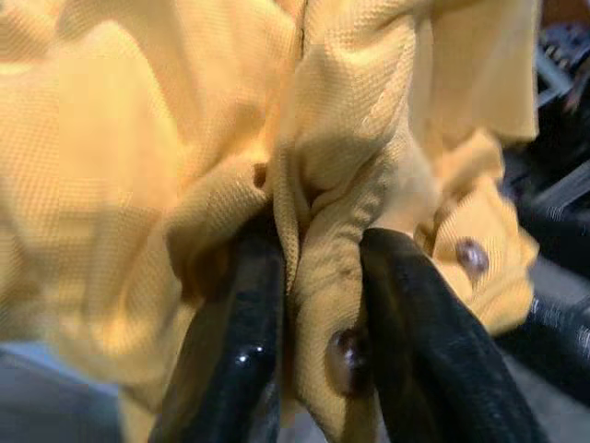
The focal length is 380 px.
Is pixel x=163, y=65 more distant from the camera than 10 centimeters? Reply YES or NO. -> NO
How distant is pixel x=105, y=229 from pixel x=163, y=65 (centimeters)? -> 3.9 centimeters
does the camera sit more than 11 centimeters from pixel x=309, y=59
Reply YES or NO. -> NO
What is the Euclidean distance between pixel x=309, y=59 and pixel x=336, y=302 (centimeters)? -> 4.7 centimeters
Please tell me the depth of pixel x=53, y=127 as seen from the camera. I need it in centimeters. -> 6.6 centimeters
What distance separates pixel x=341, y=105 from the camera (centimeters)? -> 6.7 centimeters
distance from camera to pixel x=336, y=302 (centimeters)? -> 7.5 centimeters
